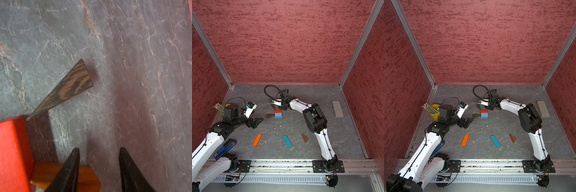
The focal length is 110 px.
1. How far are the tips of the gripper jaws from the orange wedge at pixel (x=45, y=174)?
The separation between the fingertips and the orange wedge at pixel (x=45, y=174) measures 46 mm.
